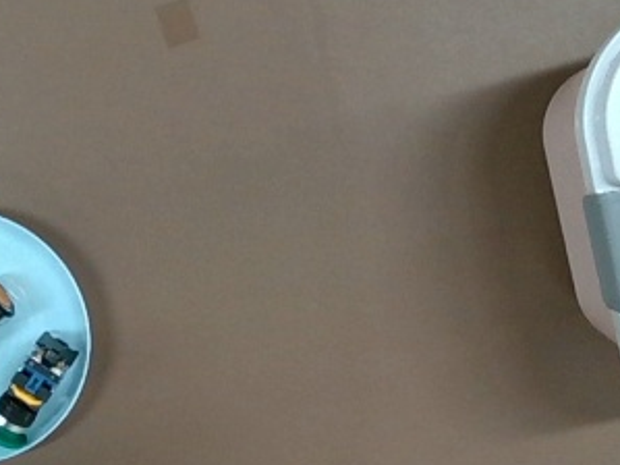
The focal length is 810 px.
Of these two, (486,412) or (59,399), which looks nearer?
(59,399)

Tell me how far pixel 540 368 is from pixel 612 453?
8.5 cm

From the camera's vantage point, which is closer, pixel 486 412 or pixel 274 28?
pixel 274 28

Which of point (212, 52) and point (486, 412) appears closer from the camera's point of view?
point (212, 52)

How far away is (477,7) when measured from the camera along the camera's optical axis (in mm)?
568

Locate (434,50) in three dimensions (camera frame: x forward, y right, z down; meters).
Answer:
(0.568, 0.085, -0.125)

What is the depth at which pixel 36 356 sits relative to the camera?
0.536 m

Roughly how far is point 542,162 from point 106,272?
0.318 meters

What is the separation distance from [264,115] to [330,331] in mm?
161

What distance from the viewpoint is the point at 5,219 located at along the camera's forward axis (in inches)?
21.32

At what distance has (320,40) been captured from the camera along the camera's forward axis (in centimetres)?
56.2

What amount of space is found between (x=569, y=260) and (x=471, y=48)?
164mm

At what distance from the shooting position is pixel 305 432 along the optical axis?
1.925 ft

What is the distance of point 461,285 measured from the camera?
0.585 m

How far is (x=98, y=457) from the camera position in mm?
578

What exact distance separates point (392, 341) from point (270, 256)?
108mm

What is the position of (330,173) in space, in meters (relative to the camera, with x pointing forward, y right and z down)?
(0.571, 0.014, -0.041)

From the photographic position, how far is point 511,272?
0.587 metres

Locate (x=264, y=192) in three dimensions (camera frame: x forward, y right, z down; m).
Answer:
(0.569, -0.033, -0.028)

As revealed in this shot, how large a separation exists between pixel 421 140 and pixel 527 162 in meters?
0.076

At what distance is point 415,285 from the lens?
0.583m
